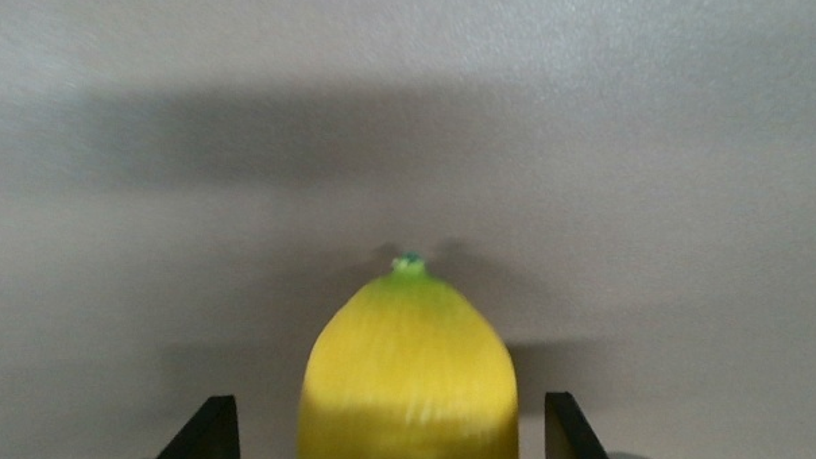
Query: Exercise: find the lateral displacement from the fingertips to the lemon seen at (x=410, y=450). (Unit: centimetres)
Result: 0.7 right
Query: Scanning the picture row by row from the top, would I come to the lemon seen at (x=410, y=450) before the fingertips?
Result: no
